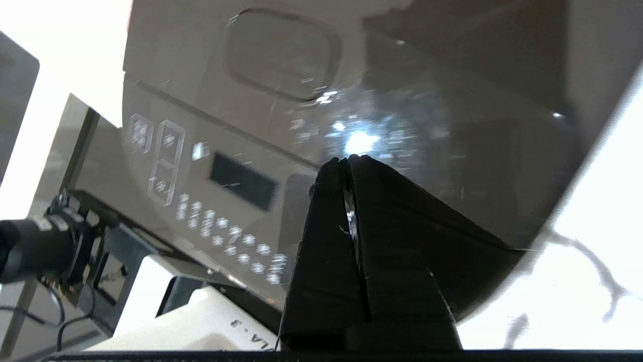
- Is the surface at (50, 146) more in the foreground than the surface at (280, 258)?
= No.
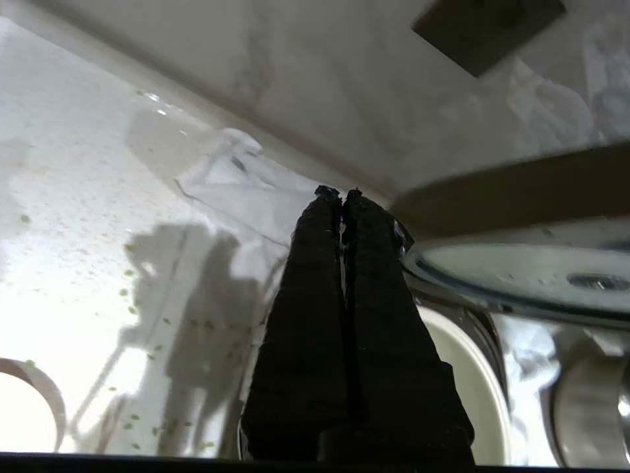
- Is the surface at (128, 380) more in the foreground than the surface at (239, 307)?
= Yes.
